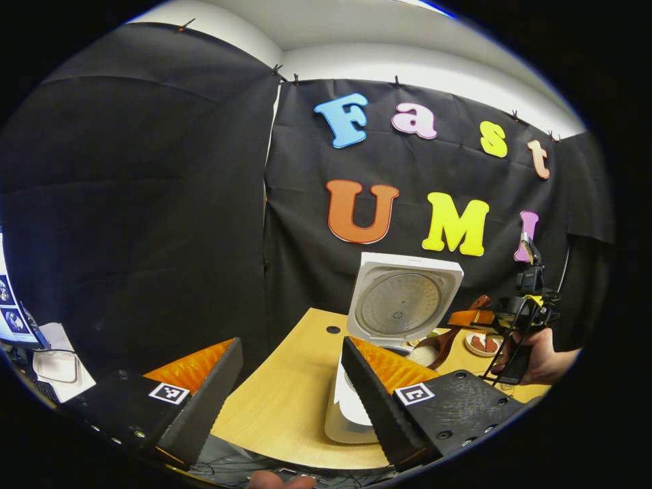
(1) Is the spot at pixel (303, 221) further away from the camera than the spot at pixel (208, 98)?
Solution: Yes.
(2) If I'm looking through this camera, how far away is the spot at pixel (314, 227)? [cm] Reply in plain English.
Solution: Relative to the camera, the spot at pixel (314, 227) sits at a depth of 96.4cm.
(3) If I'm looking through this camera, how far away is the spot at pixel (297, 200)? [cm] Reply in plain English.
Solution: The spot at pixel (297, 200) sits 95.6cm from the camera.
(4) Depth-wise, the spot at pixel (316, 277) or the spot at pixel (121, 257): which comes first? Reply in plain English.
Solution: Of the spot at pixel (316, 277) and the spot at pixel (121, 257), nearest the camera position is the spot at pixel (121, 257).
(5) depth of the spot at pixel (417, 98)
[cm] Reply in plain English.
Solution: Relative to the camera, the spot at pixel (417, 98) sits at a depth of 79.1cm.
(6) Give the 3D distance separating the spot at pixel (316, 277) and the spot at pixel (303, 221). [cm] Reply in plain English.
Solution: The distance from the spot at pixel (316, 277) to the spot at pixel (303, 221) is 29.7cm.
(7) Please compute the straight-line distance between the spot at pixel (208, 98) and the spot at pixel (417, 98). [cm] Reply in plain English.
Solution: The straight-line distance between the spot at pixel (208, 98) and the spot at pixel (417, 98) is 96.2cm.
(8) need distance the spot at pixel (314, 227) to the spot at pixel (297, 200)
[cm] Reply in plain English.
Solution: distance from the spot at pixel (314, 227) to the spot at pixel (297, 200) is roughly 15.7cm
